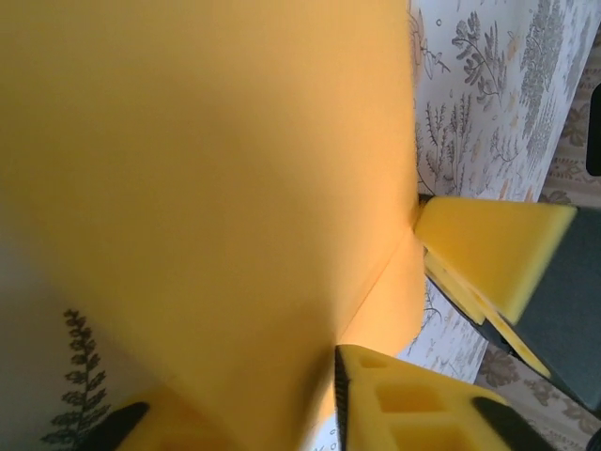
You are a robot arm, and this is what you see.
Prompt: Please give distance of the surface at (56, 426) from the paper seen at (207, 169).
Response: 5.2 centimeters

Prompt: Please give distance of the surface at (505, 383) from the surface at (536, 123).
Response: 46.2 centimeters

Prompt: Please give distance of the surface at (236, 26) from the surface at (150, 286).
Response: 5.1 centimeters

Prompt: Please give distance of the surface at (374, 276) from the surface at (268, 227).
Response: 6.1 centimeters

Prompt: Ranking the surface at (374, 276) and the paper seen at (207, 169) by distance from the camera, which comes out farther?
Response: the surface at (374, 276)

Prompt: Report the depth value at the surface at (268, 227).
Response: 8.8 centimeters

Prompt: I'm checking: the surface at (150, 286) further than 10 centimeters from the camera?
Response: no

